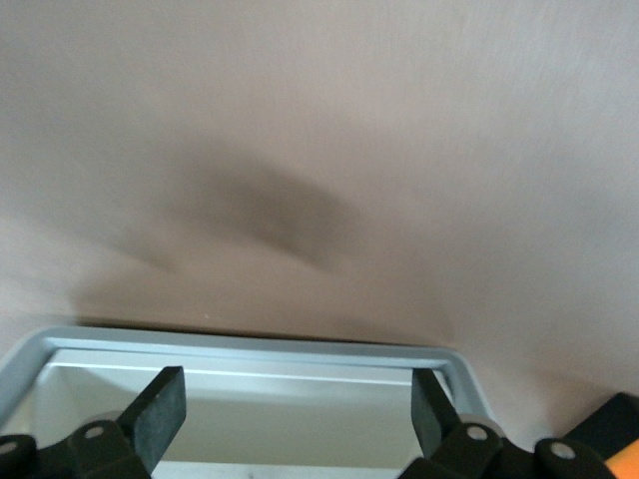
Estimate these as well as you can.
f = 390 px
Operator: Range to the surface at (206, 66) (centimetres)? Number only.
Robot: 17.2
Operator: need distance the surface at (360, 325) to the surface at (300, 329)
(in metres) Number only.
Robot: 0.041
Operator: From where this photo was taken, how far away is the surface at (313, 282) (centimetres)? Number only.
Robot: 23.8
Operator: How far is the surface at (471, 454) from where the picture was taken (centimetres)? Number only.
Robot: 9.6
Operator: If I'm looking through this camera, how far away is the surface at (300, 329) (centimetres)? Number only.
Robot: 26.0
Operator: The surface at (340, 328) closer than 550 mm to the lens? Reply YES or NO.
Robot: YES.
